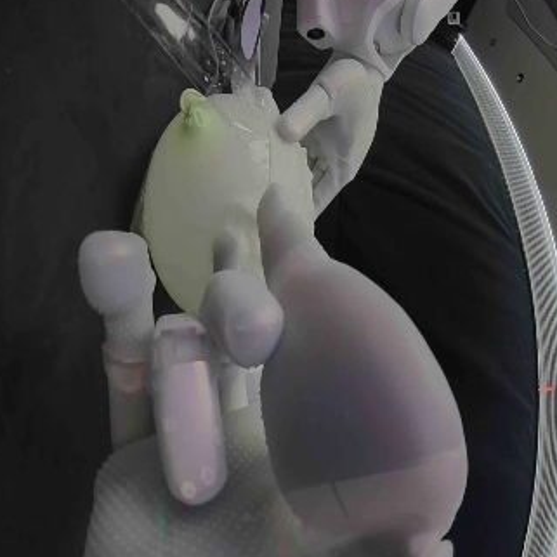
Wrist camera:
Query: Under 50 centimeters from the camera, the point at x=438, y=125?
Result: No.
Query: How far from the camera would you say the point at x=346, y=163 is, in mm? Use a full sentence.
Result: The point at x=346, y=163 is at a depth of 246 millimeters.
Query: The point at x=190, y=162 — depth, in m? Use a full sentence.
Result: The distance from the camera to the point at x=190, y=162 is 0.135 meters.
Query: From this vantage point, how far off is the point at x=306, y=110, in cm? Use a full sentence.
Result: The point at x=306, y=110 lies at roughly 16.8 centimeters from the camera.
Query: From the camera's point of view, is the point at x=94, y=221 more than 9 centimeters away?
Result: Yes.
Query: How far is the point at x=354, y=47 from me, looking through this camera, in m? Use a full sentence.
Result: Looking through the camera, the point at x=354, y=47 is about 0.190 meters away.
